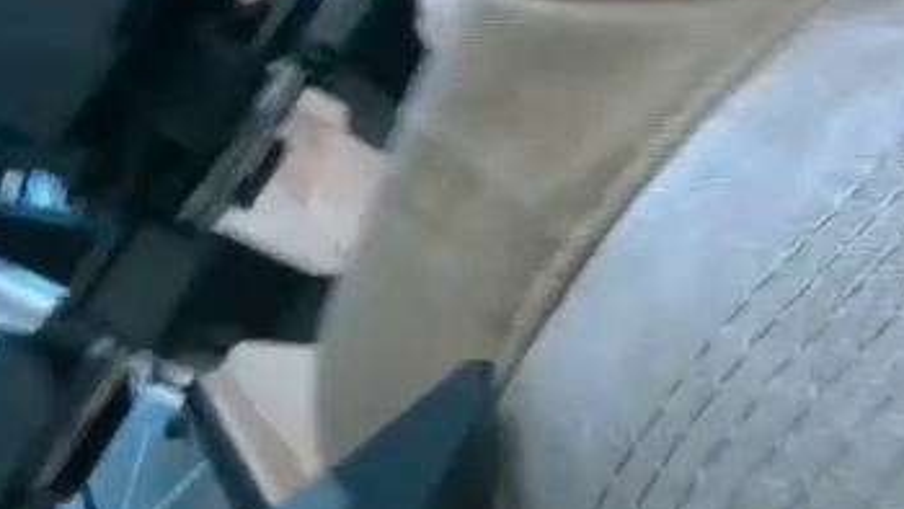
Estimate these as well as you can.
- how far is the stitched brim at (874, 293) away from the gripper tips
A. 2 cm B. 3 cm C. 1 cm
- B.
